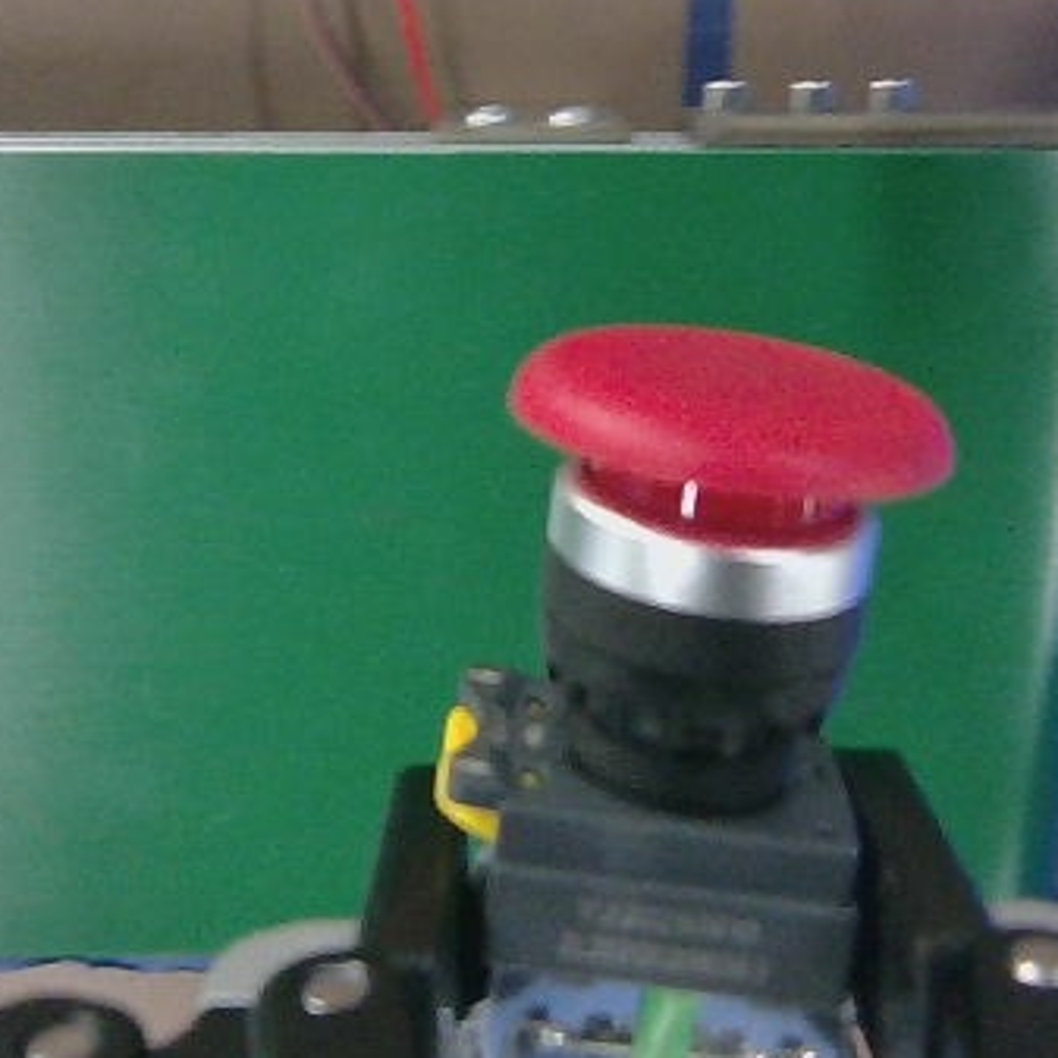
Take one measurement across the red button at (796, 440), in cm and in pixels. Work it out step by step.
Actual size ≈ 4.2 cm
Edges: (514, 412), (951, 456)
Apparent size = √((951 - 514)² + (456 - 412)²) = 439 px
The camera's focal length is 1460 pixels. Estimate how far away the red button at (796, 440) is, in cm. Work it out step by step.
Distance from the camera = focal length · actual size / apparent size = 1460 · 4.2 / 439 = 14.0 cm
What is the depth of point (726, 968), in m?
0.13
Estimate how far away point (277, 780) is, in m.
0.27
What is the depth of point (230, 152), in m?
0.25
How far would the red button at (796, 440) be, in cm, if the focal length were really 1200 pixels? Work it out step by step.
Distance from the camera = focal length · actual size / apparent size = 1200 · 4.2 / 439 = 11.5 cm
